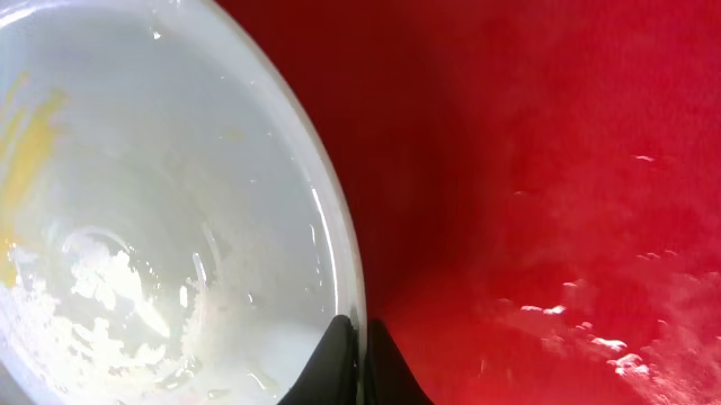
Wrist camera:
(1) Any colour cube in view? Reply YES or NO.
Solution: NO
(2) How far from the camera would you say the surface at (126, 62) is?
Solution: 107 millimetres
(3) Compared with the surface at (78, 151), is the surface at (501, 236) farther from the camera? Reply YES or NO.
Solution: NO
